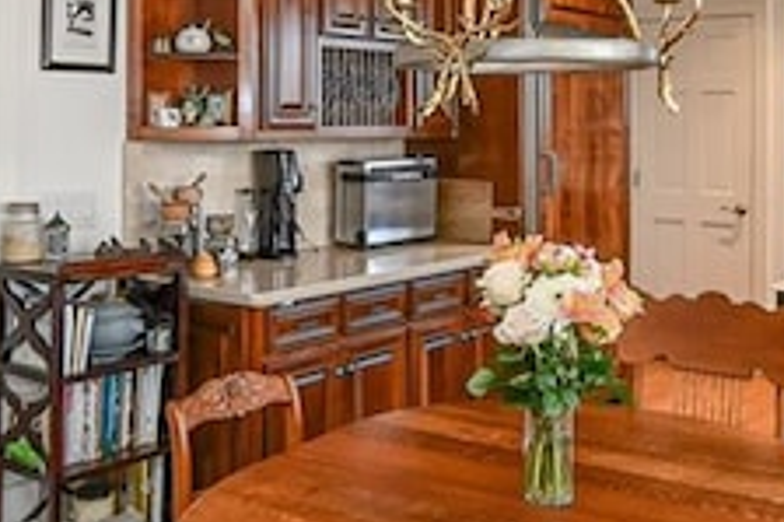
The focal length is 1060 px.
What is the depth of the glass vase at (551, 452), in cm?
185.6
